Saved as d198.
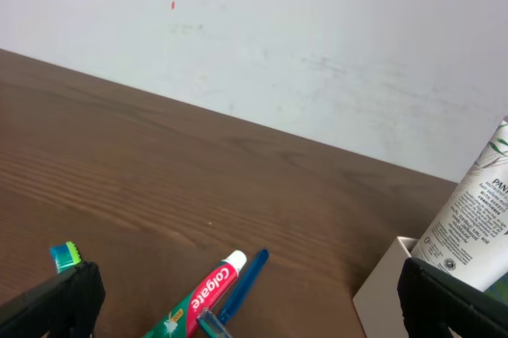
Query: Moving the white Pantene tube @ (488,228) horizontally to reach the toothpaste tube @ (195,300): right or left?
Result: left
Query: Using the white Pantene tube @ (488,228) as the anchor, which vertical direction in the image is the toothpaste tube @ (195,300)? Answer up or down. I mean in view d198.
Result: down
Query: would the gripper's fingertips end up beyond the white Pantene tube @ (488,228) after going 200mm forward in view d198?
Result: yes
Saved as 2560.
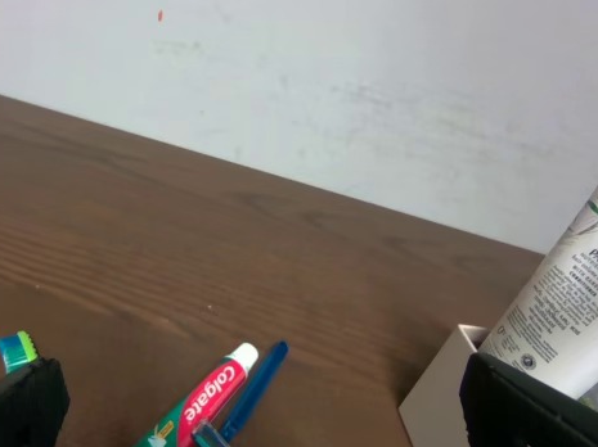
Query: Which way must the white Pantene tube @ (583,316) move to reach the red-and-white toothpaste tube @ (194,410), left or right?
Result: left
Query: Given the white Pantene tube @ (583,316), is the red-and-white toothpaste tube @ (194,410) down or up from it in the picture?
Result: down
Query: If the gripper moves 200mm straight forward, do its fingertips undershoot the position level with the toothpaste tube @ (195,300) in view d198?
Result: no
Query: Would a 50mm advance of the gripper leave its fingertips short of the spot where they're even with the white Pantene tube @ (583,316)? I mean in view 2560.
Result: yes
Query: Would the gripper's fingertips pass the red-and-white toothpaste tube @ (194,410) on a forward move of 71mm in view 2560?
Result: no
